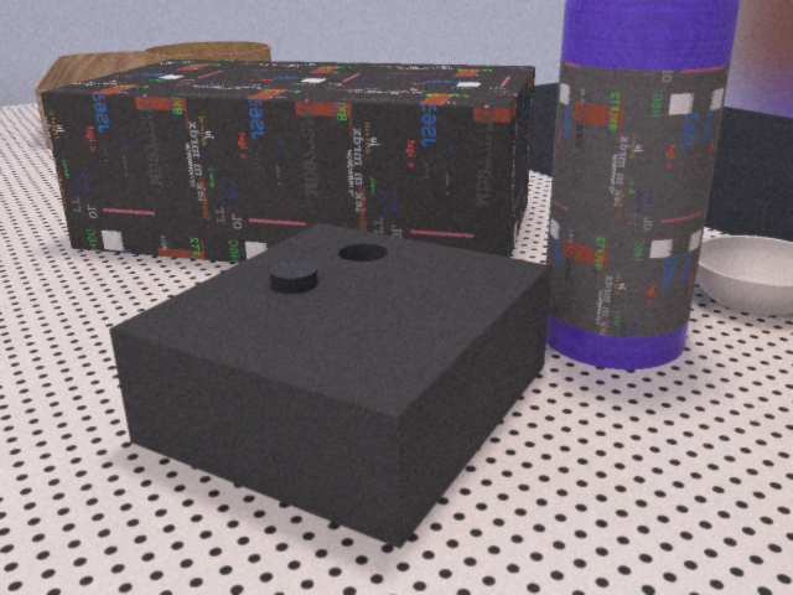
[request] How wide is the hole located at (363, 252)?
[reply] 0.021 meters
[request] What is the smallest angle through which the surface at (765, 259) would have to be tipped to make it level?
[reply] 60°
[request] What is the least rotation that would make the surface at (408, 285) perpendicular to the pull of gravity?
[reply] 0°
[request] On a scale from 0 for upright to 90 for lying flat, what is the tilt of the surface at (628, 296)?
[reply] 0°
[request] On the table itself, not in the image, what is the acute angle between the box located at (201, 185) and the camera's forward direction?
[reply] 75°
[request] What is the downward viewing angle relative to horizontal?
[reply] 24°
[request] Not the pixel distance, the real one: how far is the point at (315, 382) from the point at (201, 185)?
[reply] 0.227 meters
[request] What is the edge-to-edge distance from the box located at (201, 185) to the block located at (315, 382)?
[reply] 0.050 meters
